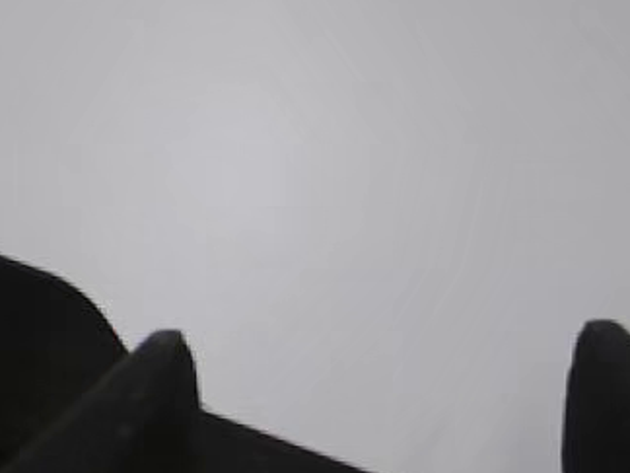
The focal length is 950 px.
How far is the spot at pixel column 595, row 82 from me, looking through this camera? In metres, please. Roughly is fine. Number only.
0.33
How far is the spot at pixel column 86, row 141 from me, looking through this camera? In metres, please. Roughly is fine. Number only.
0.34
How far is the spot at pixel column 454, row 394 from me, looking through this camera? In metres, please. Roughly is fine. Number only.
0.30
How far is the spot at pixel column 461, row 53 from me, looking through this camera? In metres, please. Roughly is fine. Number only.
0.34
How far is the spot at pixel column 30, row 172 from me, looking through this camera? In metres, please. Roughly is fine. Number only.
0.34
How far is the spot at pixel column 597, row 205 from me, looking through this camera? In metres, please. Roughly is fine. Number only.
0.32
